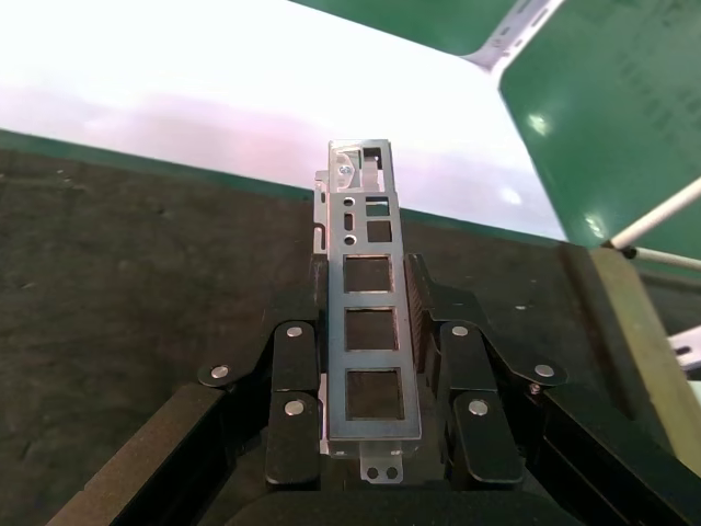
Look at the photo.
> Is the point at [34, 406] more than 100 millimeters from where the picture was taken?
yes
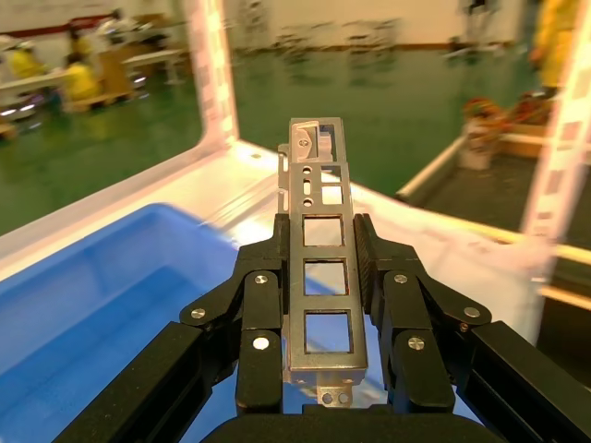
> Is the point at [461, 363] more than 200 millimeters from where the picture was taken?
no
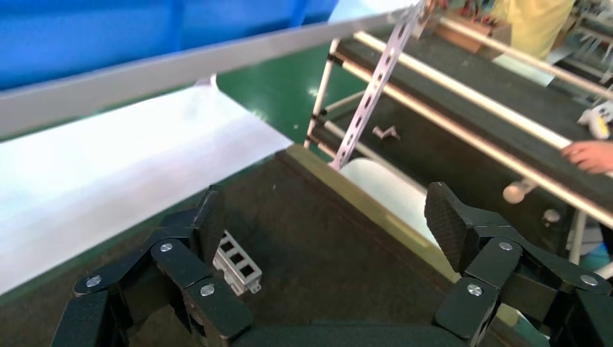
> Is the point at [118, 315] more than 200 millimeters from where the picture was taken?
no
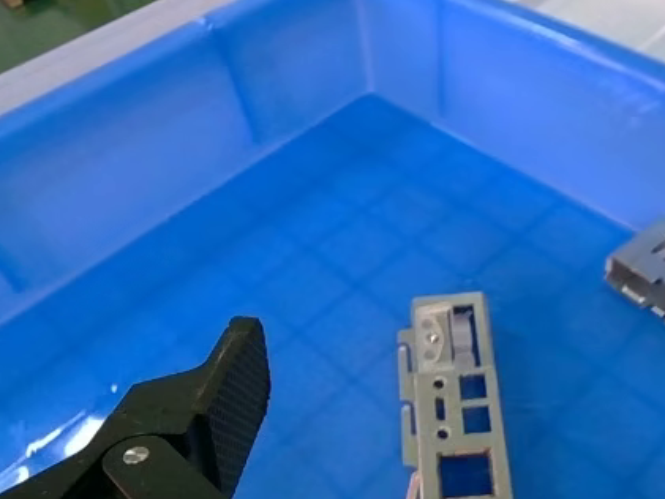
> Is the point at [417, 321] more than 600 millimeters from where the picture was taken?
no
